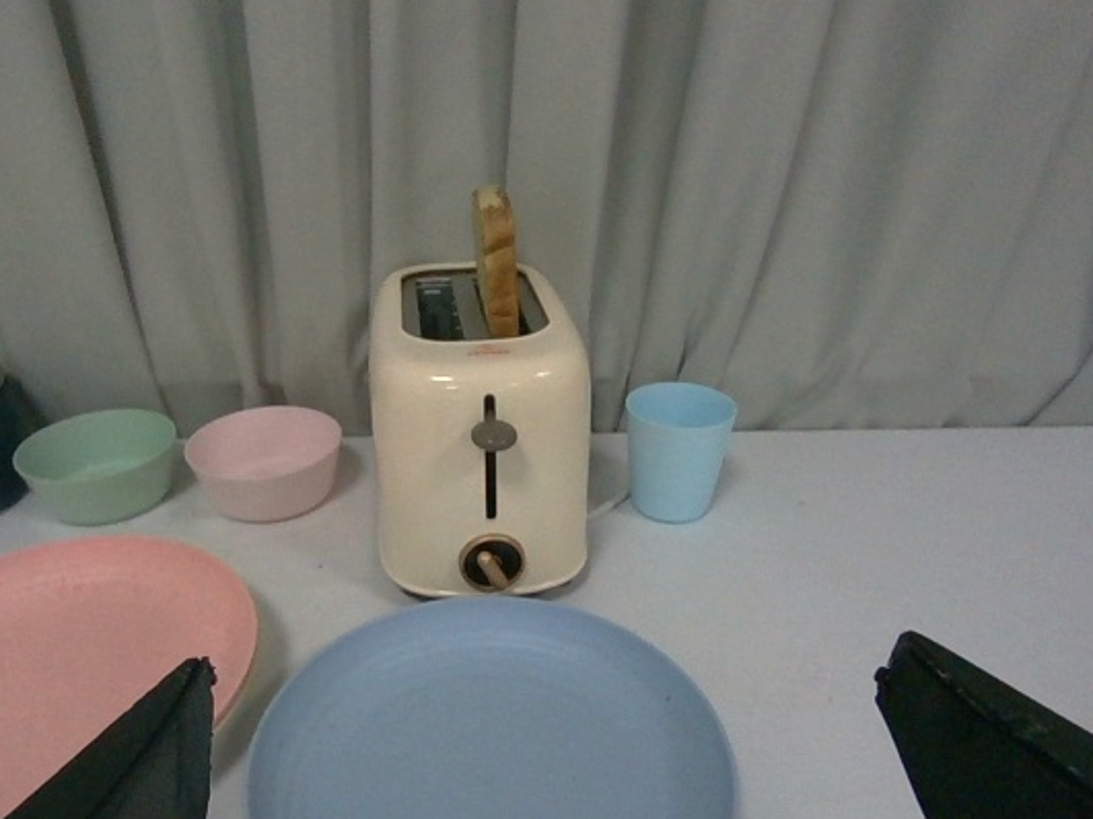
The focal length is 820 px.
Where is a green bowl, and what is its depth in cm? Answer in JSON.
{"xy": [106, 449], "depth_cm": 67.4}
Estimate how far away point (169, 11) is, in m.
0.520
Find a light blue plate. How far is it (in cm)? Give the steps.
Pixel: (495, 778)
Edge pixels: (250, 779), (733, 779)
Apparent size = 733 − 250 = 483 px
True size ≈ 22.2 cm
Distance from the camera = focal length × true size ÷ apparent size = 820 × 22.2 ÷ 483 = 37.7 cm
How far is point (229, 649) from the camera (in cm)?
46.6
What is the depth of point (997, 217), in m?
0.598
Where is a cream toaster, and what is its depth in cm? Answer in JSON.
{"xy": [480, 416], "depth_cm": 44.7}
